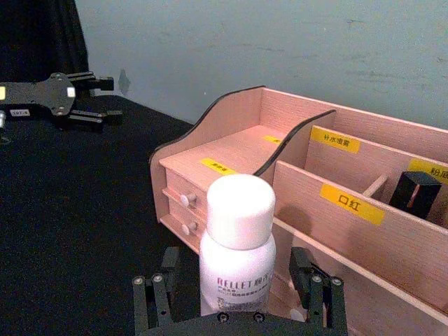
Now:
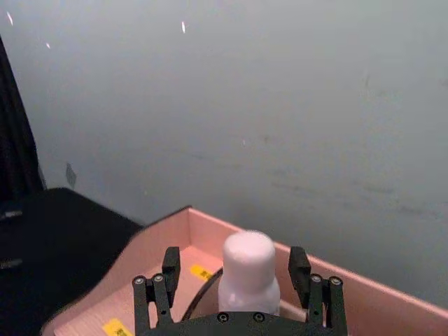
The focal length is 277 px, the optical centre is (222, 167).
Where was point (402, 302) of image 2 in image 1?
out of view
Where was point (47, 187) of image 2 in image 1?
[96, 95]
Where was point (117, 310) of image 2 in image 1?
[208, 154]
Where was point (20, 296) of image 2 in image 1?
[101, 162]
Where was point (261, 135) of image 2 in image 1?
[345, 18]
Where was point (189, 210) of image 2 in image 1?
[263, 88]
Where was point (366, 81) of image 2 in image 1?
out of view
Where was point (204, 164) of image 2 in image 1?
[274, 57]
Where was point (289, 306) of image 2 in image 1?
[375, 144]
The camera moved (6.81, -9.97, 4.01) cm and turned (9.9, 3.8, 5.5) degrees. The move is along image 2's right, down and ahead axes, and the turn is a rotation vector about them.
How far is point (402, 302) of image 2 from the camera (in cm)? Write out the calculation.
Same point in image 1: out of view, so can't triangulate
Depth ≈ 20.5 cm
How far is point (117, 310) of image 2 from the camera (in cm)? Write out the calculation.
Same point in image 1: (208, 154)
Lens distortion: small
Without the rotation = (208, 154) rotated by (-9.9, -3.8, -5.5) degrees = (190, 204)
Disparity in y = 204 - 310 = -106 px
Pixels from centre = 204 - 167 = 37 px
Depth = (focal length × move down - pixels from centre × move ahead) / disparity = (277 × (-9.97) - 37 × 4.01) / (-106) = (-2761.69 - 148.37) / (-106) = -2910.06 / (-106) = 27.5 cm
